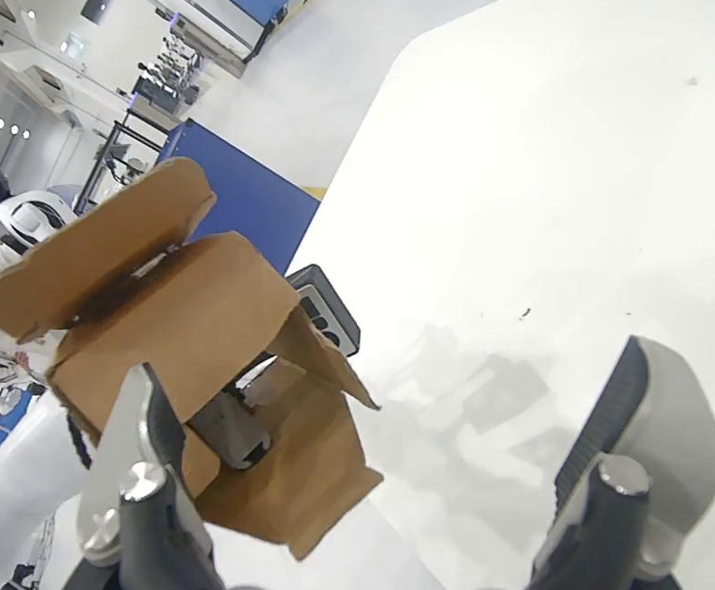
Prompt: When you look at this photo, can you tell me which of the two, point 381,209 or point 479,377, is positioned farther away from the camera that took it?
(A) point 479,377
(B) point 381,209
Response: (B) point 381,209

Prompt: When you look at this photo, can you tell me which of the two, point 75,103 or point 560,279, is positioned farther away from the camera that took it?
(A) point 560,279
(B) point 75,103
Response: (B) point 75,103

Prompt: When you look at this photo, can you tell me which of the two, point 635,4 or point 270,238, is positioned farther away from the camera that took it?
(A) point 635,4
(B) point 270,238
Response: (B) point 270,238

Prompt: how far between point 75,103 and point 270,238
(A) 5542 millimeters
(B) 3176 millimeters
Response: (A) 5542 millimeters

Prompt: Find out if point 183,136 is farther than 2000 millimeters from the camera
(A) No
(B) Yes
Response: (A) No

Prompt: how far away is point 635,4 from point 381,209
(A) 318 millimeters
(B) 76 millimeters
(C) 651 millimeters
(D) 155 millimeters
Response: (A) 318 millimeters

